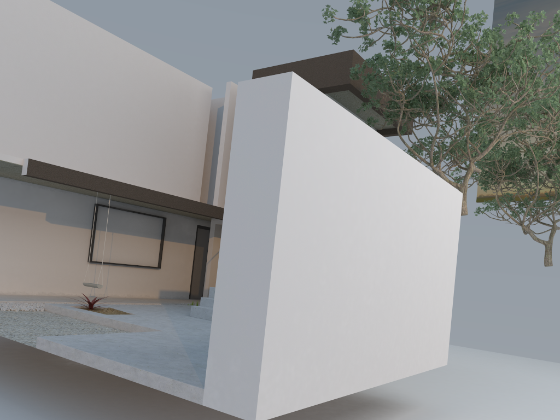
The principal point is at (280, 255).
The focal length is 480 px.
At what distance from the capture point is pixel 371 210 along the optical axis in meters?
4.37

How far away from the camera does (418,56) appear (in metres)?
8.06

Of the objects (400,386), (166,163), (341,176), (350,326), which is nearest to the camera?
(341,176)

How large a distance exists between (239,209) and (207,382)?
1255 mm

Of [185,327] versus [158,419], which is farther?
[185,327]

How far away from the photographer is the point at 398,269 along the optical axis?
4982 millimetres

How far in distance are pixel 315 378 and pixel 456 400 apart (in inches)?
178

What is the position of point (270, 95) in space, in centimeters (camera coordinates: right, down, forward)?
(-7, -111, 335)

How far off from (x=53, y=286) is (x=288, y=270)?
8075 millimetres

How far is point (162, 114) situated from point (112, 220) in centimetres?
297

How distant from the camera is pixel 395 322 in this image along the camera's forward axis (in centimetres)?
499

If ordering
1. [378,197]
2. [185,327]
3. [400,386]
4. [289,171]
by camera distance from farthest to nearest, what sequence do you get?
1. [400,386]
2. [185,327]
3. [378,197]
4. [289,171]

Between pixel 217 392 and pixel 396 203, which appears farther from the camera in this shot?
pixel 396 203

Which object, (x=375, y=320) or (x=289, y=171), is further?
(x=375, y=320)

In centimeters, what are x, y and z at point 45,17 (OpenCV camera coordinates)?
(-458, -466, 943)

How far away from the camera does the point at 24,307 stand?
770 centimetres

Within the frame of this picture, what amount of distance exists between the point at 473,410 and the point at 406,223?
3.38 meters

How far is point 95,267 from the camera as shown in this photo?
10659mm

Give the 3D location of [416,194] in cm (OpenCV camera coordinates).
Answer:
(148, -66, 525)

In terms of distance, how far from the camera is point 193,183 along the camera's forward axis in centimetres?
1287

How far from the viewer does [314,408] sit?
6069 millimetres

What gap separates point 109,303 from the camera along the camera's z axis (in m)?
9.76

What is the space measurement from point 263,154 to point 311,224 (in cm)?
63
